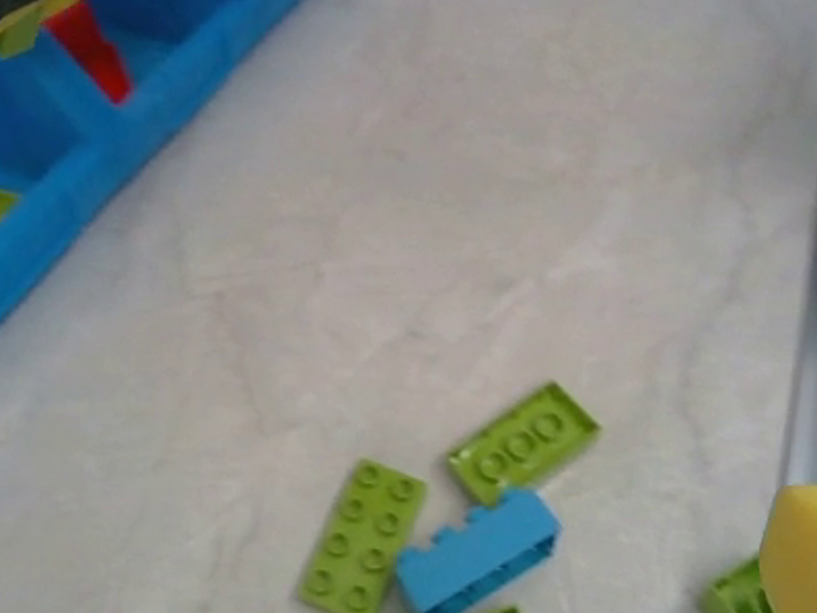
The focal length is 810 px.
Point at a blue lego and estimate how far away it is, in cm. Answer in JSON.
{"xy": [503, 539], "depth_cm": 30.6}
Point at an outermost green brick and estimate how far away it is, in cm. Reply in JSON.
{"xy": [367, 531], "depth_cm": 33.3}
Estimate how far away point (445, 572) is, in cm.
29.9
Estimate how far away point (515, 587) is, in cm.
32.3
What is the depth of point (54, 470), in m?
0.373
